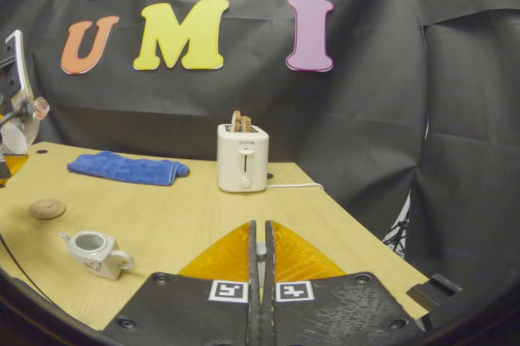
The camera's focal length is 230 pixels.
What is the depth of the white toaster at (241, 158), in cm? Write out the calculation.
Physical span ≈ 12.0 cm
Edges: (216, 157), (267, 159)
Span in the image = √((267 − 216)² + (159 − 157)²) = 51 px
Depth = focal length × physical span / span in the image = 230 × 12.0 / 51 = 54.1 cm
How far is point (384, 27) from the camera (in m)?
0.580
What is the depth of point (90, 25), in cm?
65.1
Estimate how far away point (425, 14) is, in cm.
47.7
